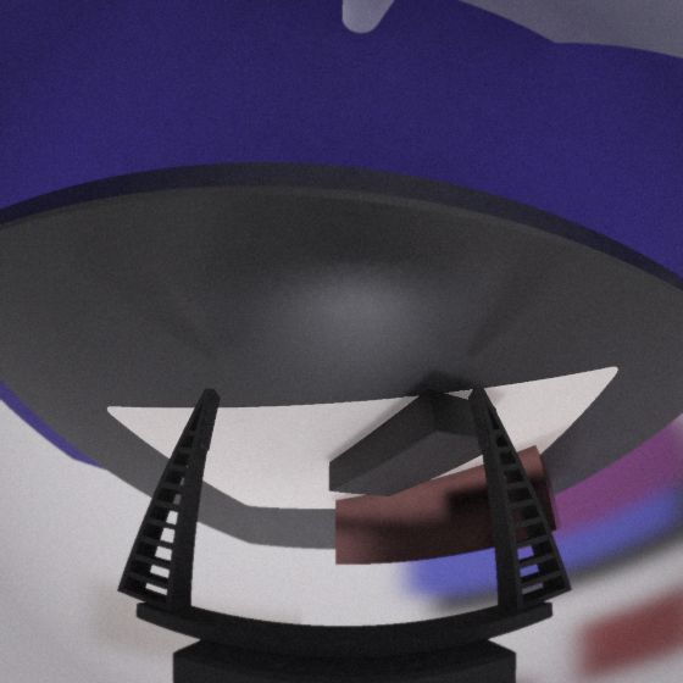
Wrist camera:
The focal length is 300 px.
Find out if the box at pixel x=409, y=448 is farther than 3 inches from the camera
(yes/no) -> yes
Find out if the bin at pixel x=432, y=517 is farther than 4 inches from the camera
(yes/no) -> yes
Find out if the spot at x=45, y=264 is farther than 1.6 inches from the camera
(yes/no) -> yes
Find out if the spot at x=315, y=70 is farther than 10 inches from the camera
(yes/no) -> yes
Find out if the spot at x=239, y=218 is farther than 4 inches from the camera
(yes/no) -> no
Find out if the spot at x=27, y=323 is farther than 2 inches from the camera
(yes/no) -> yes
